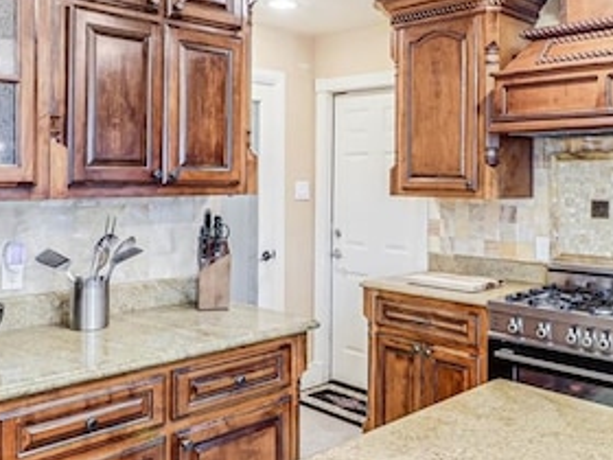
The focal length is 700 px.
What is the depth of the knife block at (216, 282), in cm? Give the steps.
Endpoints: (217, 257), (215, 310)
Physical size ≈ 21.1 cm
Size in the image = sqrt((217 - 215)^2 + (310 - 257)^2) = 53 px
Distance = focal length * physical size / size in the image = 700 * 21.1 / 53 = 278.7 cm
